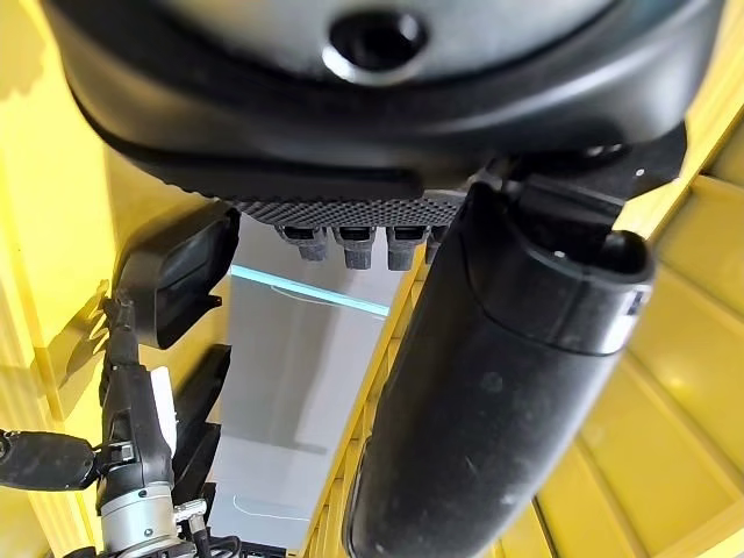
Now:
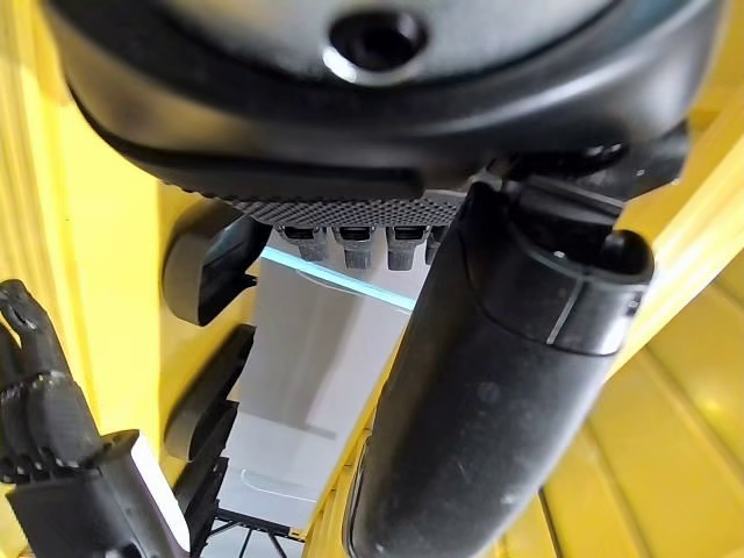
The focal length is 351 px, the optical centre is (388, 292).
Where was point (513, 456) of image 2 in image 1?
on the gripper
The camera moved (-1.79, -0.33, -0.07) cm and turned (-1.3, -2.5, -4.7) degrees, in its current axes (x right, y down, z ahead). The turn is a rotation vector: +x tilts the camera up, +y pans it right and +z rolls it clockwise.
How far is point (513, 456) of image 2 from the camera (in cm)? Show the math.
Same point in image 1: it moves with the camera, so can't triangulate
Depth by eye: about 7.5 cm
